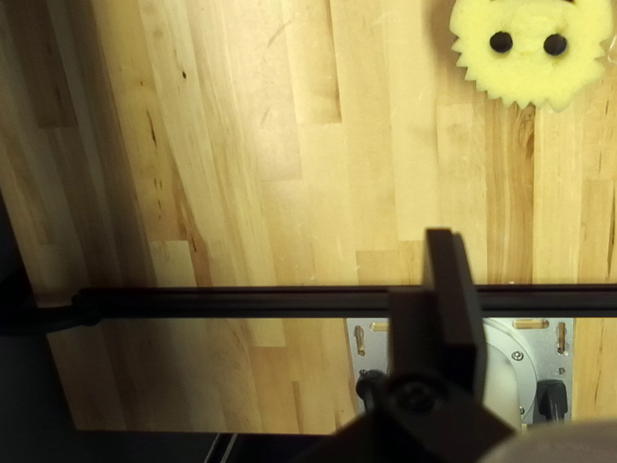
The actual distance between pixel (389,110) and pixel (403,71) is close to 0.031 m.
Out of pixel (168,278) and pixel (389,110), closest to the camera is pixel (389,110).
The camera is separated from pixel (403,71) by 0.529 m.
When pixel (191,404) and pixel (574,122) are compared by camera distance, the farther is pixel (191,404).
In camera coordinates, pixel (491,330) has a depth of 0.575 m.
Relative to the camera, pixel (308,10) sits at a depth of 0.527 m.
